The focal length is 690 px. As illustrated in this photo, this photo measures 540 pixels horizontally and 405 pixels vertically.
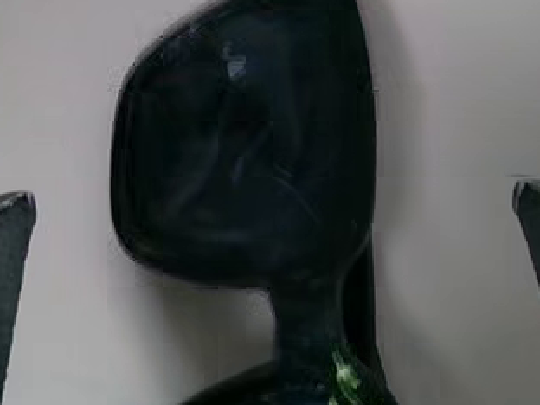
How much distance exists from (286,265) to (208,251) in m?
0.014

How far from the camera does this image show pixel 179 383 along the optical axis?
4.94 inches

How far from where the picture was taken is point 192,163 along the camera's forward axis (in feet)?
0.408

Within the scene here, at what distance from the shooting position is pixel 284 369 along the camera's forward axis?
0.366ft

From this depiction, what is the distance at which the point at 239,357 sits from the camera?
12.8 centimetres

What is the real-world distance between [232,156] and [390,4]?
52 millimetres

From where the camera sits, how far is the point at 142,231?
0.404 feet

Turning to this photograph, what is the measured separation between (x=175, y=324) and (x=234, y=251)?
0.021 meters

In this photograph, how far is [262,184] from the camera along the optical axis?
0.121 meters

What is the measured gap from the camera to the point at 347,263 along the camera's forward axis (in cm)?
11.8

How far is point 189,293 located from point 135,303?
10mm

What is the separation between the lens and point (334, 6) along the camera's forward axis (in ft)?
0.423

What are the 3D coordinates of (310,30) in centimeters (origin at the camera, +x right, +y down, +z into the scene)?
(0.8, -3.2, 12.8)

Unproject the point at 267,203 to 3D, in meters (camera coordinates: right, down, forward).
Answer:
(-0.001, 0.000, 0.120)

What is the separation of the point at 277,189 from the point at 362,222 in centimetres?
1.5

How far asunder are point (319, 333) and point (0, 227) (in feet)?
0.178

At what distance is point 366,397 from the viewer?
0.108 metres

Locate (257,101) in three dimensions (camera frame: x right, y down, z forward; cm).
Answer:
(-0.2, -1.9, 12.5)
